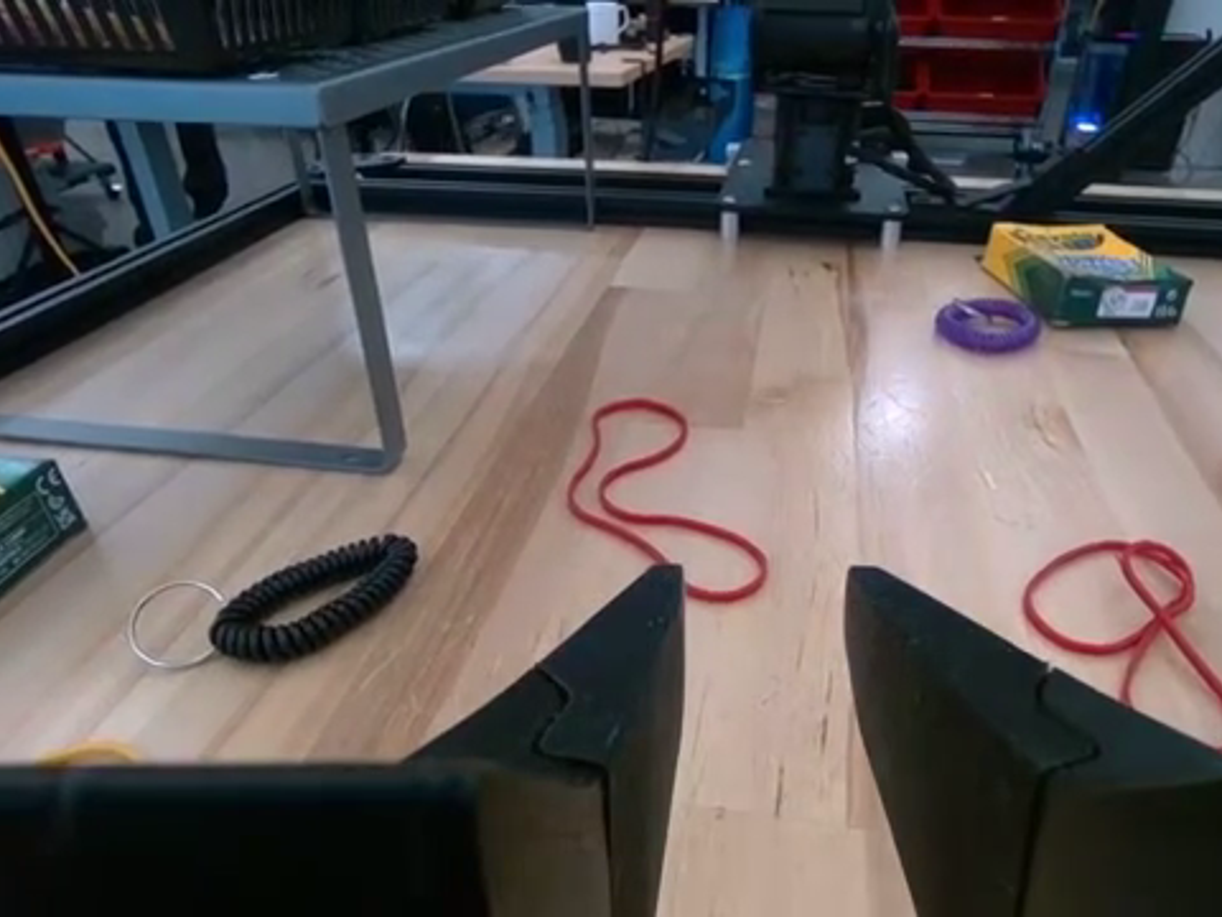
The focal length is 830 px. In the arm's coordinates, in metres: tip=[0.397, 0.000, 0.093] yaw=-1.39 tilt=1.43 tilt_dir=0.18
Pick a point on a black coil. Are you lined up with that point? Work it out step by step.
Black coil: pixel (372, 561)
Going straight down, the gripper lands: below the picture
Gap right in the picture ≈ -0.113 m
Gap up in the picture ≈ 0.128 m
Picture right, in the arm's axes = (cos(yaw), sin(yaw)) = (cos(-1.39), sin(-1.39)) = (0.180, -0.984)
Picture up, in the arm's axes = (-sin(yaw), cos(yaw)) = (0.984, 0.180)
Move = gap right * picture right + gap up * picture up = -0.113 * (0.180, -0.984) + 0.128 * (0.984, 0.180) = (0.106, 0.134) m
Target = tip + move = (0.397, 0.000) + (0.106, 0.134) = (0.503, 0.134) m
Distance to move = sqrt(0.106^2 + 0.134^2) = 0.171 m
Lined up (within 0.02 m)? 0.171 >= 0.02, so no
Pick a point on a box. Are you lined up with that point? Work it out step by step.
Box: pixel (1080, 276)
Going straight down, the gripper lands: below the picture
Gap right in the picture ≈ 0.191 m
Gap up in the picture ≈ 0.335 m
Picture right, in the arm's axes = (cos(yaw), sin(yaw)) = (cos(-1.39), sin(-1.39)) = (0.180, -0.984)
Picture up, in the arm's axes = (-sin(yaw), cos(yaw)) = (0.984, 0.180)
Move = gap right * picture right + gap up * picture up = 0.191 * (0.180, -0.984) + 0.335 * (0.984, 0.180) = (0.364, -0.128) m
Target = tip + move = (0.397, 0.000) + (0.364, -0.128) = (0.761, -0.128) m
Distance to move = sqrt(0.364^2 + (-0.128)^2) = 0.386 m
Lined up (within 0.02 m)? 0.386 >= 0.02, so no
